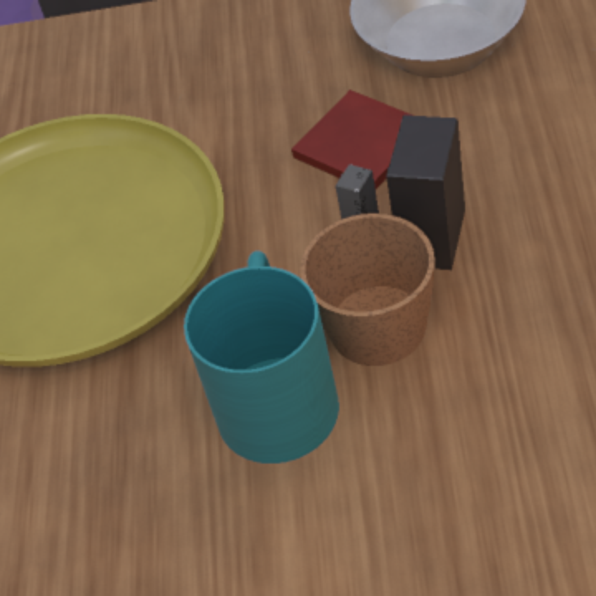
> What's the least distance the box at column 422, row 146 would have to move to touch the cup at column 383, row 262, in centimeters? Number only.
1.1
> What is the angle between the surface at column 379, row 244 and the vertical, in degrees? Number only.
8
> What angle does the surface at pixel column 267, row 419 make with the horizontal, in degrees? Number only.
90
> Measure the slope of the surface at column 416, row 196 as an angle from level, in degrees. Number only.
90
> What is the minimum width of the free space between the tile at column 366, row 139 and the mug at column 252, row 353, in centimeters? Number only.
12.0
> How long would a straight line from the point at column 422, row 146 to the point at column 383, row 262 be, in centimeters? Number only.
7.5
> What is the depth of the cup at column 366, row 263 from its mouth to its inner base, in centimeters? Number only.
5.4
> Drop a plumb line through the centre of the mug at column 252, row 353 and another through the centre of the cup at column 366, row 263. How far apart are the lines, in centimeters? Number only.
8.2
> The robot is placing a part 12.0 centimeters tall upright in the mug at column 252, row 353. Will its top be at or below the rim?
No.
